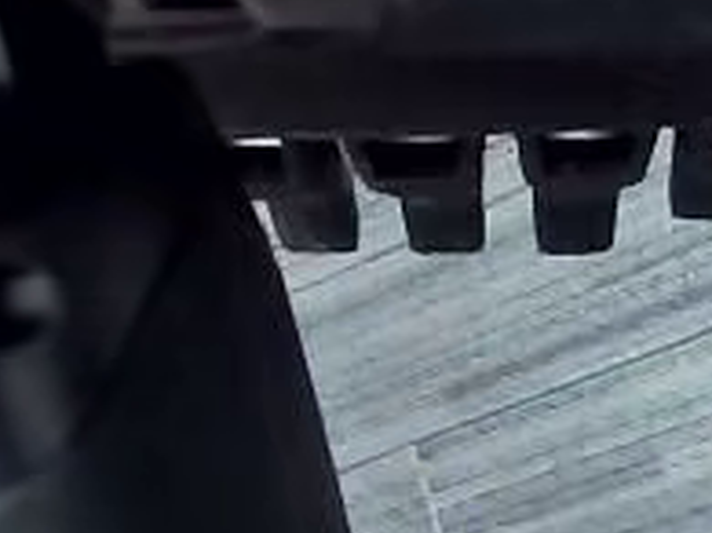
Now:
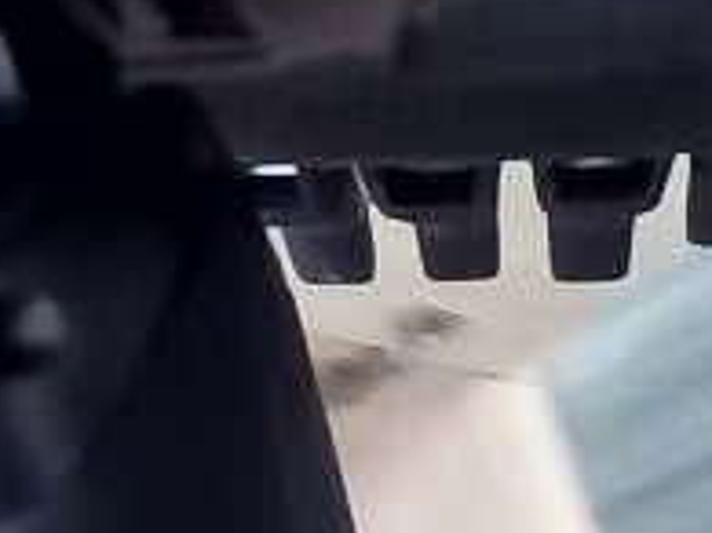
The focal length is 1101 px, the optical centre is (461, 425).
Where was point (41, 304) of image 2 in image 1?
on the gripper
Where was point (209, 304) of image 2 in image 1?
on the gripper
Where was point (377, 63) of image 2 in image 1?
on the gripper
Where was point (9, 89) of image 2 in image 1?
on the gripper
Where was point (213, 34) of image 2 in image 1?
on the gripper
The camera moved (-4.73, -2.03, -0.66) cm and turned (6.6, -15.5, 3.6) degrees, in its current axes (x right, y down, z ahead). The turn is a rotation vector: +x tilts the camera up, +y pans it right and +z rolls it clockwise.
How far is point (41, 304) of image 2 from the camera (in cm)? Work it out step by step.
Same point in image 1: it moves with the camera, so can't triangulate
Depth ≈ 5.2 cm
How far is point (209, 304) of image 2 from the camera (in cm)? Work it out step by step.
Same point in image 1: it moves with the camera, so can't triangulate
Depth ≈ 6.2 cm
